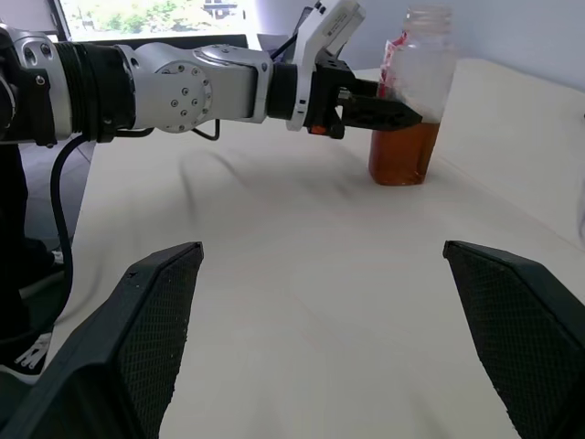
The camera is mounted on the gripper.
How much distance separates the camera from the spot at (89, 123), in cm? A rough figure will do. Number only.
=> 25
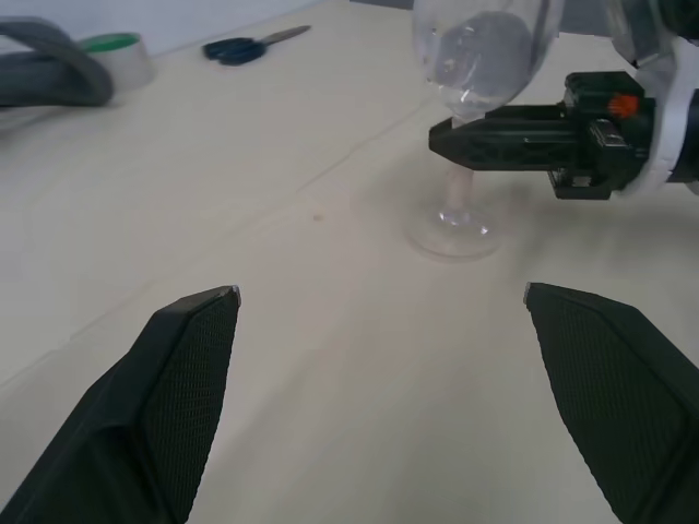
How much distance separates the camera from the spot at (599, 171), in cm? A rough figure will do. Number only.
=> 20
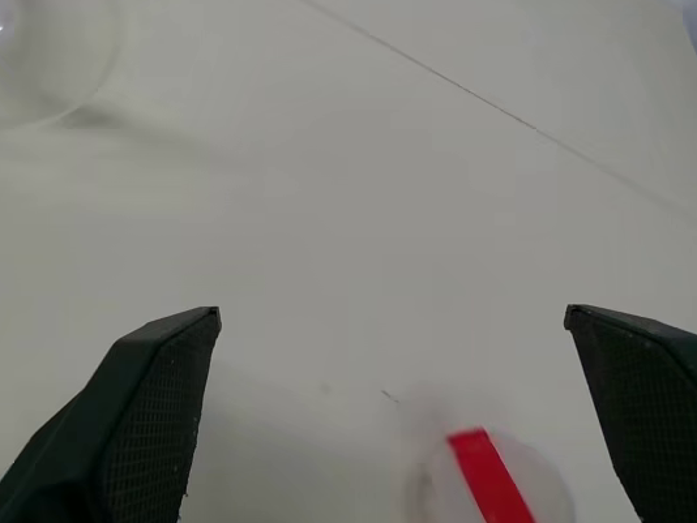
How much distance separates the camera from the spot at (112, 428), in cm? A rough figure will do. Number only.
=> 6
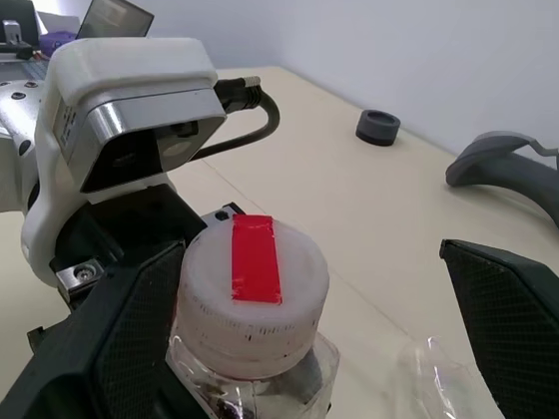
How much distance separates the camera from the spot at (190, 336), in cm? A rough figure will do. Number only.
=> 10
